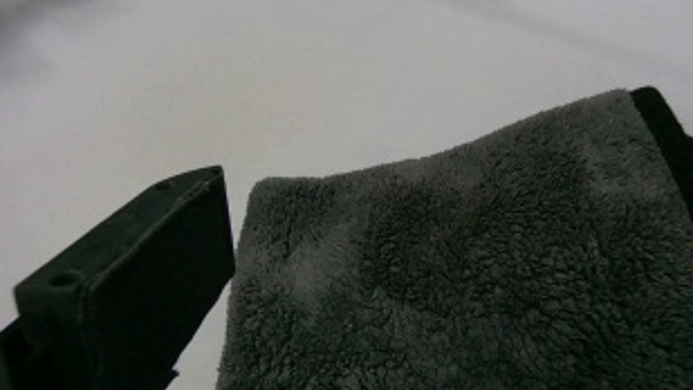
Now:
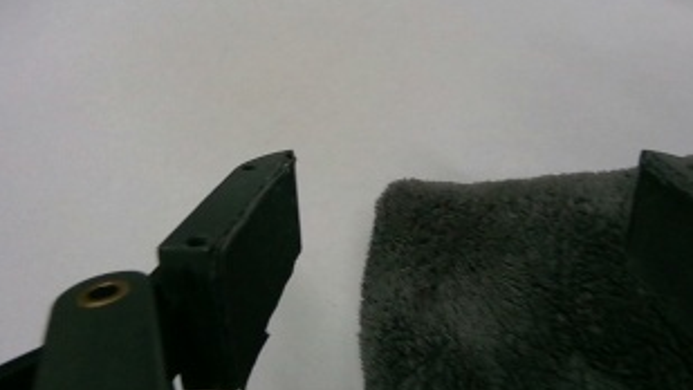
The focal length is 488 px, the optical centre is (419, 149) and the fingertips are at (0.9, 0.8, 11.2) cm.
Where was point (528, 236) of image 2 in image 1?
[354, 208]
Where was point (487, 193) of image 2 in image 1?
[332, 182]
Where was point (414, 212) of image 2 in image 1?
[271, 199]
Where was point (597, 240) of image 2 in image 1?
[402, 204]
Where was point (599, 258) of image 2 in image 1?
[402, 217]
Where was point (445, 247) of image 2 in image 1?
[296, 225]
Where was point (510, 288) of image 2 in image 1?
[336, 247]
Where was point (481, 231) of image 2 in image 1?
[323, 210]
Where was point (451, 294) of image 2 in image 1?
[298, 259]
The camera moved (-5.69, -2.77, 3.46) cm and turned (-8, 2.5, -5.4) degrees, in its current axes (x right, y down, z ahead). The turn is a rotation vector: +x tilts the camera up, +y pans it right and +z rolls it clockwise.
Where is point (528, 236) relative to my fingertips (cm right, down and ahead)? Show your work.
In image 1: (354, 208)
Lens distortion: small
Corrected for the turn = (354, 208) rotated by (8, -2.5, 5.4) degrees = (331, 132)
Disparity in x = 331 − 528 = -197 px
Pixels from centre = 331 − 419 = -88 px
Depth = (focal length × move right − pixels from centre × move ahead) / disparity = (488 × (-5.69) − (-88) × 3.46) / (-197) = (-2776.72 − (-304.48)) / (-197) = -2472.24 / (-197) = 12.5 cm
Right of the camera = (x − centre x) × depth / focal length = (528 − 419) × 12.5 / 488 = 2.8 cm
Down from the camera = (y − centre y) × depth / focal length = (236 − 149) × 12.5 / 488 = 2.2 cm
From the fingertips = (right, down, depth) − fingertips = (2.8, 2.2, 12.5) − (0.9, 0.8, 11.2) = (1.9, 1.4, 1.3) cm
Between the fingers? maybe
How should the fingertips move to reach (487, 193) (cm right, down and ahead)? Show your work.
In image 1: (332, 182)
Lens distortion: small
Corrected for the turn = (332, 182) rotated by (8, -2.5, 5.4) degrees = (310, 104)
Disparity in x = 310 − 487 = -177 px
Pixels from centre = 310 − 419 = -109 px
Depth = (focal length × move right − pixels from centre × move ahead) / disparity = (488 × (-5.69) − (-109) × 3.46) / (-177) = (-2776.72 − (-377.14)) / (-177) = -2399.58 / (-177) = 13.6 cm
Right of the camera = (x − centre x) × depth / focal length = (487 − 419) × 13.6 / 488 = 1.9 cm
Down from the camera = (y − centre y) × depth / focal length = (193 − 149) × 13.6 / 488 = 1.2 cm
From the fingertips = (right, down, depth) − fingertips = (1.9, 1.2, 13.6) − (0.9, 0.8, 11.2) = (1.0, 0.4, 2.4) cm
Between the fingers? no
